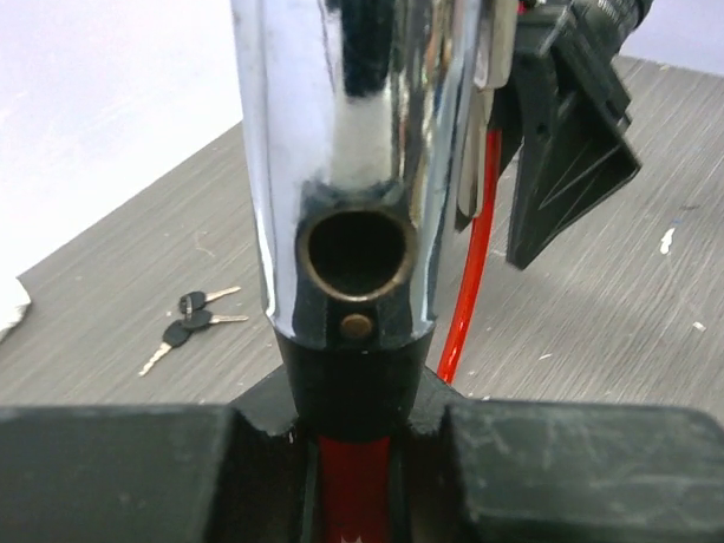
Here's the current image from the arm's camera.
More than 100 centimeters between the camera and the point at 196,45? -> No.
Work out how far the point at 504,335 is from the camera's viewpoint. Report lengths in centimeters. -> 39.5
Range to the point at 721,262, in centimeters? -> 40.1
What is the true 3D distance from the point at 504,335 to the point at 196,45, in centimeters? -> 53.5
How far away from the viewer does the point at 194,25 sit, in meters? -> 0.595
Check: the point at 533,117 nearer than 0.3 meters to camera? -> Yes.
